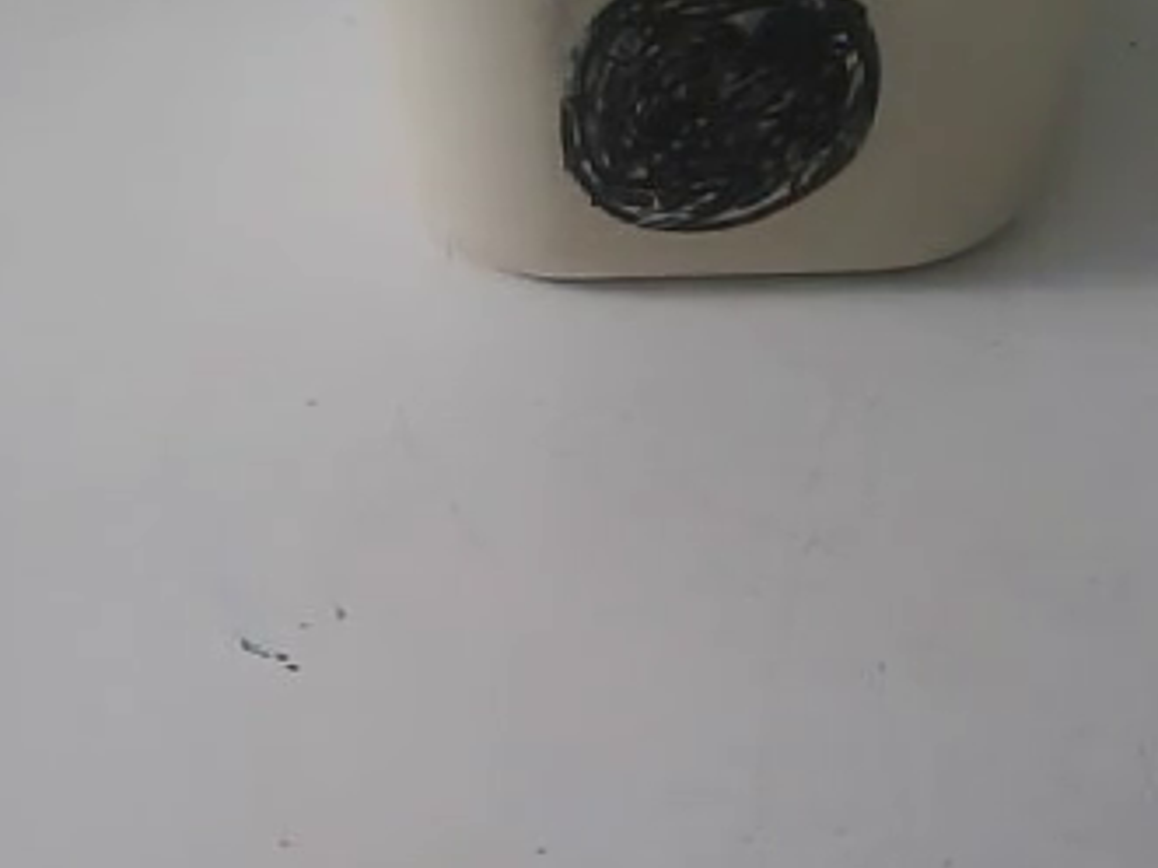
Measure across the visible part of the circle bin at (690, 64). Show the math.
True size ≈ 14.3 cm
Opposite edges: (390, 47), (1075, 47)
Size in the image = 1075 - 390 = 685 px
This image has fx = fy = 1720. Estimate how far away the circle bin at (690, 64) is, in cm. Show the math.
Distance from the camera = focal length · true size / size in the image = 1720 · 14.3 / 685 = 35.9 cm
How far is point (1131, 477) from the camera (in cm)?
34.8
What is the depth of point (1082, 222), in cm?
41.7
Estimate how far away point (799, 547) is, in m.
0.337
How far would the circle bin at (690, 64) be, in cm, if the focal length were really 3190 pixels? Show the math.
Distance from the camera = focal length · true size / size in the image = 3190 · 14.3 / 685 = 66.6 cm
